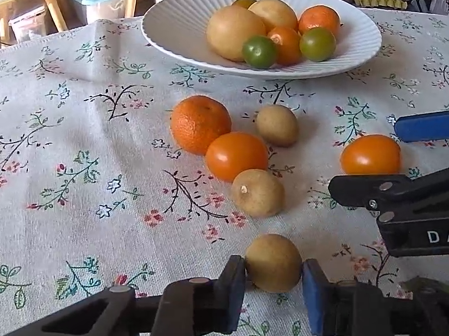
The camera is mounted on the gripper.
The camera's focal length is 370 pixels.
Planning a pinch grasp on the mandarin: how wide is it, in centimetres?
3.6 centimetres

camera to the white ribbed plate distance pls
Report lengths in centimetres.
27.9 centimetres

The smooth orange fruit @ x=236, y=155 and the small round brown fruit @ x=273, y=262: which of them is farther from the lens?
the smooth orange fruit

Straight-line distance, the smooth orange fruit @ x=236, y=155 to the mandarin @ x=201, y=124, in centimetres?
2.9 centimetres

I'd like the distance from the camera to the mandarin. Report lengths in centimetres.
20.6 centimetres

